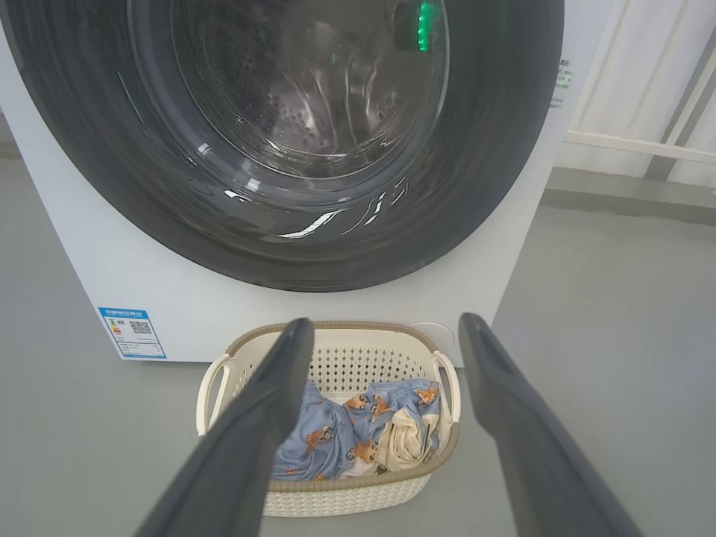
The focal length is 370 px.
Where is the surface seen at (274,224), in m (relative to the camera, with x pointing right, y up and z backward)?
(-0.094, 0.050, -0.435)

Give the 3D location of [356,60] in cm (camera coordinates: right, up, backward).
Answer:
(-0.2, 22.1, -38.7)

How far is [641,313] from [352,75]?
0.84 m

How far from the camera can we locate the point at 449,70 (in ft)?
1.11

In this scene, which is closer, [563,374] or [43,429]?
[43,429]

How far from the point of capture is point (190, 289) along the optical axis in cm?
51.3

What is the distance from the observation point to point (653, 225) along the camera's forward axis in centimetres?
116.9

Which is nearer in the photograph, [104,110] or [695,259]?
[104,110]

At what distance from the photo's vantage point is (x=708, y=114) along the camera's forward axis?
1058 mm

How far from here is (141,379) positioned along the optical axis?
0.60 metres

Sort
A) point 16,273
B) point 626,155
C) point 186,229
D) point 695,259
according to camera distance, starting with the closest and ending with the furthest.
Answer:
point 186,229 → point 16,273 → point 695,259 → point 626,155

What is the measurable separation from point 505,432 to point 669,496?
645 mm

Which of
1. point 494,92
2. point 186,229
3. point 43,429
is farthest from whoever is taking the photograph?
point 43,429

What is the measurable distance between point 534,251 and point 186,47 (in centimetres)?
92.3

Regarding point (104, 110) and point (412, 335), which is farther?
point (412, 335)

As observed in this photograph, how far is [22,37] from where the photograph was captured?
315 mm

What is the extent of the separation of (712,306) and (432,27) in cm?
101.6

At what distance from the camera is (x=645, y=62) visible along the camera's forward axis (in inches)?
39.60

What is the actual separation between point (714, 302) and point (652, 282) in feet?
0.50

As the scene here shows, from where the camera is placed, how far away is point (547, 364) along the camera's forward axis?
2.180 feet

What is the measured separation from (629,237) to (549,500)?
1329 mm

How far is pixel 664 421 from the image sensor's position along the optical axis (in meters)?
0.57

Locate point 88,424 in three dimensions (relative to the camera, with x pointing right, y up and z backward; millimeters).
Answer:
(-370, -216, -538)
